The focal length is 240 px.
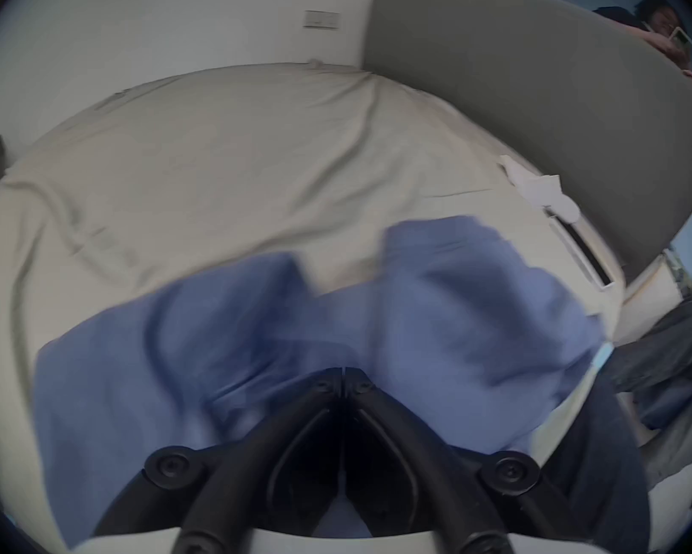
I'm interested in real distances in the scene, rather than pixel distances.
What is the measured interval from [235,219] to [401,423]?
0.20 meters

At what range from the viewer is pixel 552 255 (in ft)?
0.82

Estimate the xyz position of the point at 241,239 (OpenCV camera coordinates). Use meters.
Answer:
(-0.087, -0.031, 0.187)

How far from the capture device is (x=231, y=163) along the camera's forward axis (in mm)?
252

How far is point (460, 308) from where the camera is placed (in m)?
0.16

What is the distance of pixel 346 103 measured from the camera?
445 mm

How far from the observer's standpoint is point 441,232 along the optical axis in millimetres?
202

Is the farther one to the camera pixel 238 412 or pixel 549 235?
pixel 549 235

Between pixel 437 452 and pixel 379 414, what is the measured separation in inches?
0.97

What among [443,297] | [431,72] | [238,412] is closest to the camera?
[238,412]

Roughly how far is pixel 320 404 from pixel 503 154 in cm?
62.2

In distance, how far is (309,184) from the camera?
9.52 inches

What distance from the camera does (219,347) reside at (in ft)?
0.42

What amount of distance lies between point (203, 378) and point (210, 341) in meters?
0.02

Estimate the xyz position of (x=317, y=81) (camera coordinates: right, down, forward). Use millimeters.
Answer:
(-88, -602, 582)

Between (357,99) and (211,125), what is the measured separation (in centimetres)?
34.4

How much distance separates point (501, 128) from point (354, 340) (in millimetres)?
719

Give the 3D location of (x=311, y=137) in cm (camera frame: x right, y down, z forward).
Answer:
(-5.0, -20.2, 31.1)

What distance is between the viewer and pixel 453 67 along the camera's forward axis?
1.747 feet

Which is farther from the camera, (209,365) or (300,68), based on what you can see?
(300,68)

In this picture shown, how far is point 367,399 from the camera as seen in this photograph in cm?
8.0

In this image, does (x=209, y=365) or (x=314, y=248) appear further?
(x=314, y=248)

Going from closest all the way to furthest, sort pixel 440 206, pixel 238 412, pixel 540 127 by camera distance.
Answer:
pixel 238 412 < pixel 440 206 < pixel 540 127
